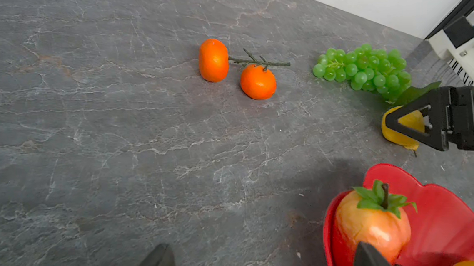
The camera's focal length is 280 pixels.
> How far are the fingers' ends from the bowl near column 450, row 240 in centimeters? Answer in JSON.
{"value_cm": 29.5}
